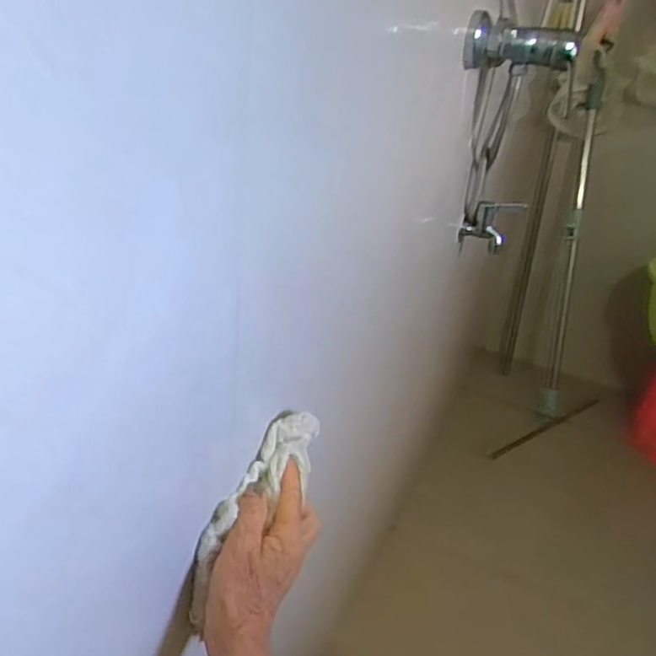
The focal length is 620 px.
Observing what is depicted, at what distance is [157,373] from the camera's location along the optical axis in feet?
3.54

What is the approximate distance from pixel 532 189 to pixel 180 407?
1076mm

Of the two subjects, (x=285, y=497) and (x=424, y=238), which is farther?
(x=424, y=238)

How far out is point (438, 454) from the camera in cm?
154.1

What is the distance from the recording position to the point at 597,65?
56.24 inches

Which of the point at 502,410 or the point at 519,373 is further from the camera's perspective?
the point at 519,373

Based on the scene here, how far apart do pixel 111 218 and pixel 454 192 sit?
559 mm

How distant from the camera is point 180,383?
1110mm

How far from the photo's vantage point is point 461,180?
983mm

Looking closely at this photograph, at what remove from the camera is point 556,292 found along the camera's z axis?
1.56 m

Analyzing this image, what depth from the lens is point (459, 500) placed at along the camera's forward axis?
1.49m

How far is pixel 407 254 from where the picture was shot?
42.05 inches

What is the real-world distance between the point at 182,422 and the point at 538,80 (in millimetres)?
1211

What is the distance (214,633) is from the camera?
0.40m

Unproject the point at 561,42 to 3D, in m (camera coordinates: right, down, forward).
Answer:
(0.288, -0.352, 0.767)

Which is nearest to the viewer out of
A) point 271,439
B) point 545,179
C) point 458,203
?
point 271,439

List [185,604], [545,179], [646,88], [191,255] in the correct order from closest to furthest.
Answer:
1. [185,604]
2. [191,255]
3. [646,88]
4. [545,179]

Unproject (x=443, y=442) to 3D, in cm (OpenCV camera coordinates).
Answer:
(28.5, 28.3, 154.0)

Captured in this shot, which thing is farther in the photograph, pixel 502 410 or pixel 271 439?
pixel 502 410

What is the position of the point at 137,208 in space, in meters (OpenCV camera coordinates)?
(-0.327, -0.205, 1.066)

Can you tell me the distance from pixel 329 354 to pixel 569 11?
1.00 meters

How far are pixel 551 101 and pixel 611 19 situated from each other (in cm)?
21.2

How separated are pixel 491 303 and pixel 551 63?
1.10m
